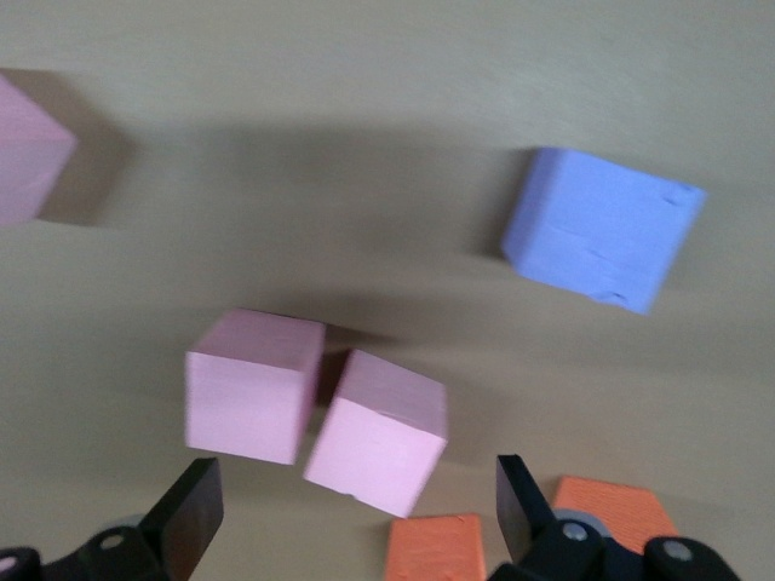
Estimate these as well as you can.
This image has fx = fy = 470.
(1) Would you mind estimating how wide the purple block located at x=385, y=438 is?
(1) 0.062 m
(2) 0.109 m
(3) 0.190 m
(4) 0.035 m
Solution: 1
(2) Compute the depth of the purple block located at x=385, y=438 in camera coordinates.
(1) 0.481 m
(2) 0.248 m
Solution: 2
